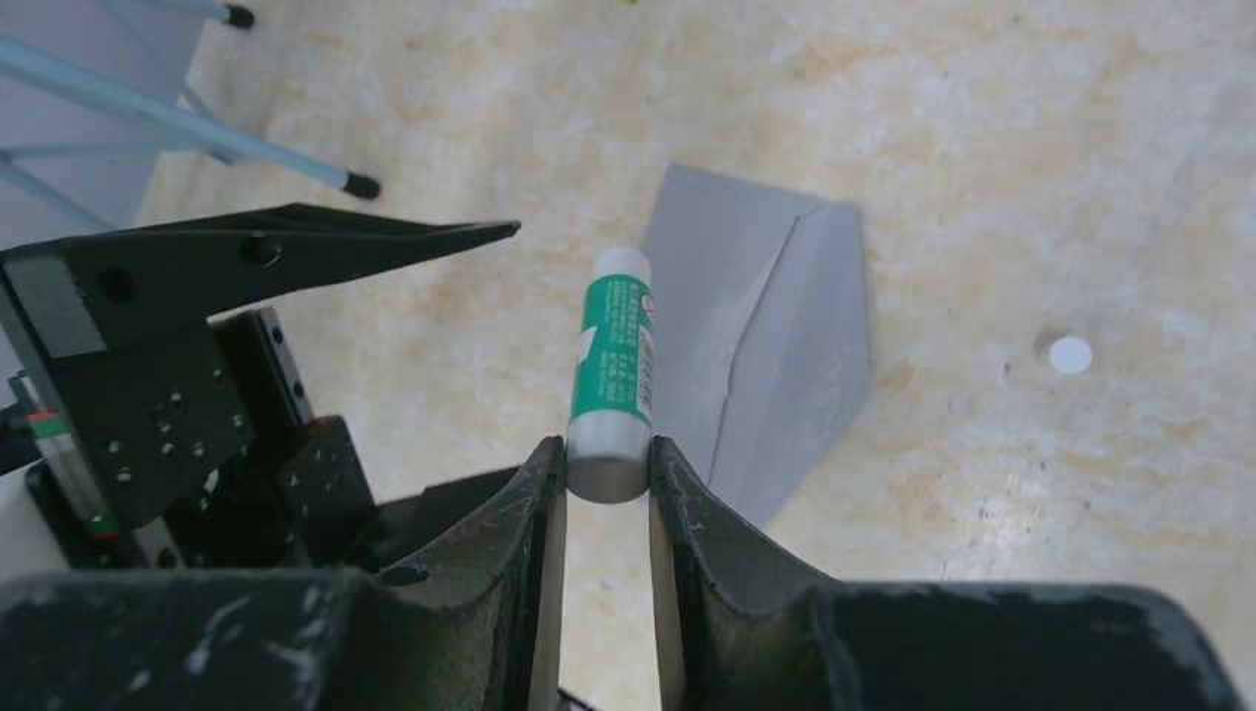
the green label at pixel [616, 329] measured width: 0.7 inches
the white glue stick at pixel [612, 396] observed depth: 5.7 inches
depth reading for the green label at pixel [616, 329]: 6.3 inches
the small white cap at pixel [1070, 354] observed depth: 13.2 inches
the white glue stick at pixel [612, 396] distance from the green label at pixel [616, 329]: 0.9 inches
